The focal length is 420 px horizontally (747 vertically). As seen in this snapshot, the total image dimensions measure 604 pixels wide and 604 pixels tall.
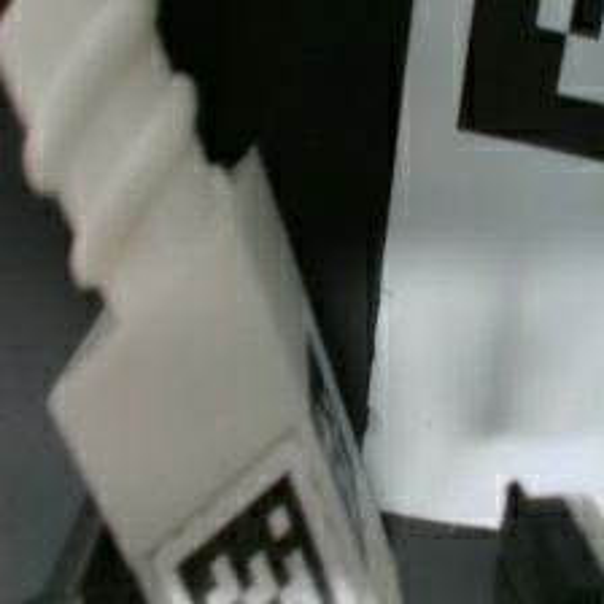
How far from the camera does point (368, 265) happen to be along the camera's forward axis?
9.1 cm

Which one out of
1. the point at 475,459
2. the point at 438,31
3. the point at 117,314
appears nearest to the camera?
the point at 117,314

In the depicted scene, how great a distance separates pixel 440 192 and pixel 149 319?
0.059 m

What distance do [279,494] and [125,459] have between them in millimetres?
24

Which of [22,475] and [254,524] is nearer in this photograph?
[254,524]

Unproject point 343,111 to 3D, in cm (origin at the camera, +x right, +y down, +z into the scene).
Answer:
(0.7, -2.1, 8.5)

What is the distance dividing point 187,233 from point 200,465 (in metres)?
0.021

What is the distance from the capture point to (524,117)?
0.086 metres

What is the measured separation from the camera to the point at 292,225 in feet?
0.292

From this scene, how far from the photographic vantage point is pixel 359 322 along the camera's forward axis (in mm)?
94

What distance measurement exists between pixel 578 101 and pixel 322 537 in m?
0.070

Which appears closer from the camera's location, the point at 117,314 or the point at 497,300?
the point at 117,314

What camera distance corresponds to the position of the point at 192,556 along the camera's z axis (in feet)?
0.225

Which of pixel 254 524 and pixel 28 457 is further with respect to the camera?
pixel 28 457

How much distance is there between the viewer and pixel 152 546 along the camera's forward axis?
0.065m

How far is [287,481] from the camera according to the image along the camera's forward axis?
6.9cm

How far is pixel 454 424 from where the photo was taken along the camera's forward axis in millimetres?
100

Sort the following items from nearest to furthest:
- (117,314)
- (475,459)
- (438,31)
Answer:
1. (117,314)
2. (438,31)
3. (475,459)

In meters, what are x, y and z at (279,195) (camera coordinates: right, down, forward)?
(-0.006, -0.012, 0.088)

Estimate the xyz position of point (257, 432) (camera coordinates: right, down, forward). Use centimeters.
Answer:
(-0.8, 1.2, 6.8)

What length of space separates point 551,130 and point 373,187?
0.118 feet

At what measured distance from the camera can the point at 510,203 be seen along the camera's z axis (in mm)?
89

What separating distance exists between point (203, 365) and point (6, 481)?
2.64 inches
